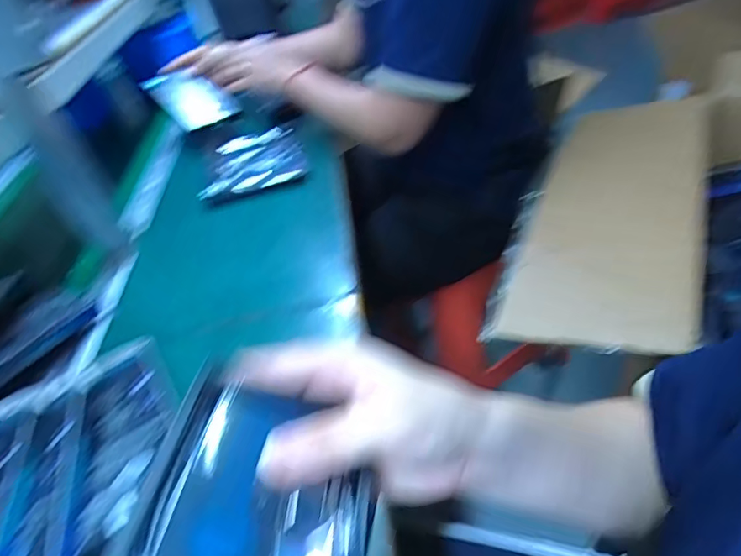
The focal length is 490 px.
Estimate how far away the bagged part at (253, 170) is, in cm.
81.5
